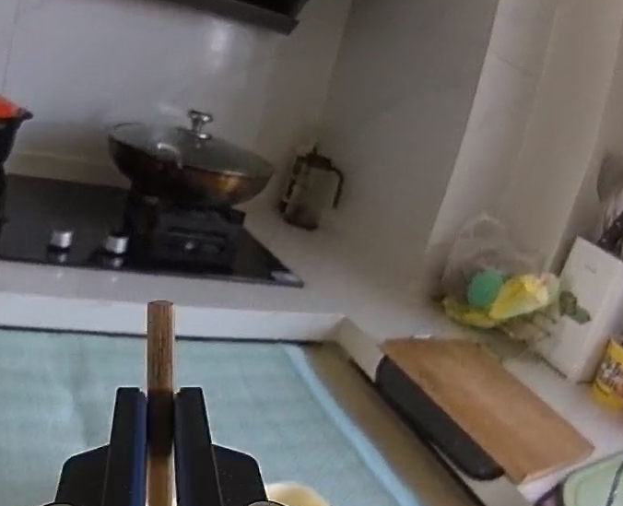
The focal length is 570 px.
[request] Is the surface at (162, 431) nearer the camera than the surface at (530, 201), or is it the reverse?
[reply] The surface at (162, 431).
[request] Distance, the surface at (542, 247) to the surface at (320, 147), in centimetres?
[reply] 61.7cm.
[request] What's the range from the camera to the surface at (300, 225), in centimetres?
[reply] 137.8cm.
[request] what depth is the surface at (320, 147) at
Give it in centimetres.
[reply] 143.1cm.
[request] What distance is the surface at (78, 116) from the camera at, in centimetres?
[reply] 113.9cm.
